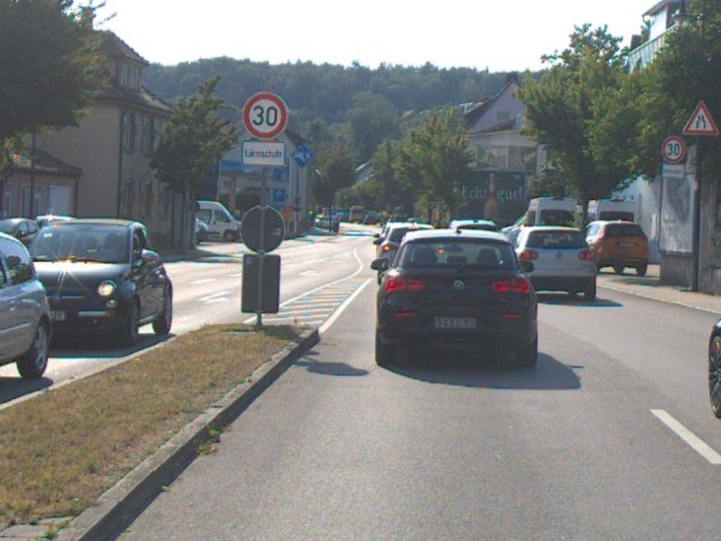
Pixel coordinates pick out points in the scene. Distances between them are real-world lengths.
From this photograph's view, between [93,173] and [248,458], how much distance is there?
62.6m

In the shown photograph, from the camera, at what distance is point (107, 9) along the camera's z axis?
4595 centimetres

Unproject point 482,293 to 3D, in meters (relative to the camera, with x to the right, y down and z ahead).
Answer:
(1.26, 0.22, 16.37)

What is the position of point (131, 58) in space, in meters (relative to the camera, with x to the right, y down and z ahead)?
(-10.87, -9.64, 76.30)

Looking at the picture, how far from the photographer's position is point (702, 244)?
3759cm

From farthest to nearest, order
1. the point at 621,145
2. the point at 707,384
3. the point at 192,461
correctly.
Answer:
the point at 621,145, the point at 707,384, the point at 192,461

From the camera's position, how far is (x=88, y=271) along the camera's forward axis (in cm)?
1969

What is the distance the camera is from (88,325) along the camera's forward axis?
1914 centimetres

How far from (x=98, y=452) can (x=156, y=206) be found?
69.1 metres

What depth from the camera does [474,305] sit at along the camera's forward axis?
16.3m

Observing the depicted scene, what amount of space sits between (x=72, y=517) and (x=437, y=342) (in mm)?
8909

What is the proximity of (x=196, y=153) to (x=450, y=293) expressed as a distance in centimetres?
5676

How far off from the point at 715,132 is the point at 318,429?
26.1 metres

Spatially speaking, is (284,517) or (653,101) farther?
(653,101)

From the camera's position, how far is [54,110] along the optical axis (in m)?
45.5

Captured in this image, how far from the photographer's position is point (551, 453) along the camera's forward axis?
35.2ft

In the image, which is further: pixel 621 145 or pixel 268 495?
pixel 621 145

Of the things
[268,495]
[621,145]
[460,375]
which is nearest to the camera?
[268,495]

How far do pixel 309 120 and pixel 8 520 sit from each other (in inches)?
547

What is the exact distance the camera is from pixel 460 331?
16.3m

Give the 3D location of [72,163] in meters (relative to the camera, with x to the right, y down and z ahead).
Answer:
(-12.79, -4.57, 71.82)

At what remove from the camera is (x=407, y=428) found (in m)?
12.0

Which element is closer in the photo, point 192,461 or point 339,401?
point 192,461
